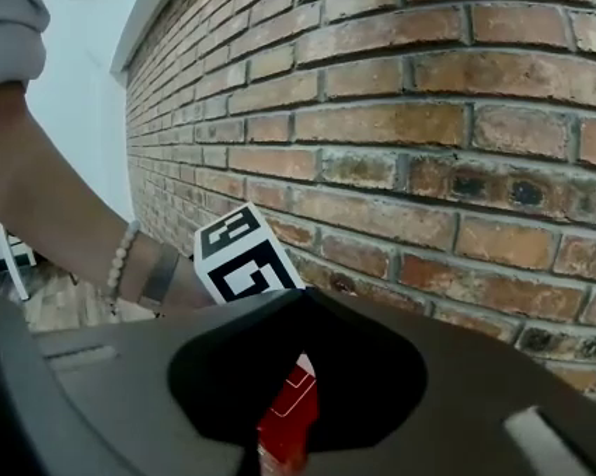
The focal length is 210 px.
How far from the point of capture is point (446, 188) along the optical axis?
19.8 cm

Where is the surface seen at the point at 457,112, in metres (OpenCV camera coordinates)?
(0.169, -0.123, 0.161)

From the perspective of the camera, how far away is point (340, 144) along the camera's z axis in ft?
0.856

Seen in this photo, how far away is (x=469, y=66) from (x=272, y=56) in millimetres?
301

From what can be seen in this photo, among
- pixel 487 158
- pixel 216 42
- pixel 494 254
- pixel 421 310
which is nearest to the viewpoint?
pixel 487 158

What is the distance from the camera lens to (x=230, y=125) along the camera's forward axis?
0.395 m

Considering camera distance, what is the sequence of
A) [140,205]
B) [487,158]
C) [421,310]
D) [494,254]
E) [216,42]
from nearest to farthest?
[487,158] < [494,254] < [421,310] < [216,42] < [140,205]

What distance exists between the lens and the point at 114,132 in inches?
47.57

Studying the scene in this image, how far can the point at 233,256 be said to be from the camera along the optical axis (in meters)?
0.153

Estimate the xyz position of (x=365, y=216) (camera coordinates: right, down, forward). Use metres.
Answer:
(0.090, -0.027, 0.275)

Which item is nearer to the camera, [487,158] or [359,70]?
[487,158]

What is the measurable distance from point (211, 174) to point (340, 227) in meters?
0.368

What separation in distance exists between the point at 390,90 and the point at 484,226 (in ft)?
0.622

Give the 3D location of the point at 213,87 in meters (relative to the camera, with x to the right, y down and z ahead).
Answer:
(-0.207, -0.346, 0.401)

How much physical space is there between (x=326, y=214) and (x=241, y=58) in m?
0.358

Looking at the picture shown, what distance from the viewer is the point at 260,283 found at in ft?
0.531

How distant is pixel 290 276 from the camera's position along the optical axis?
0.551 ft

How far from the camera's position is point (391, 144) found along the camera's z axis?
8.64 inches

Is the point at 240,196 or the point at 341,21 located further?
the point at 240,196

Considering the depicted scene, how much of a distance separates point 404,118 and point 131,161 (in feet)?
5.650

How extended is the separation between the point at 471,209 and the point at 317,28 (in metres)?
0.321

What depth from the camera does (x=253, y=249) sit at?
0.156 metres

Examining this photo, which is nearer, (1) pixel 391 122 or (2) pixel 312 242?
(1) pixel 391 122
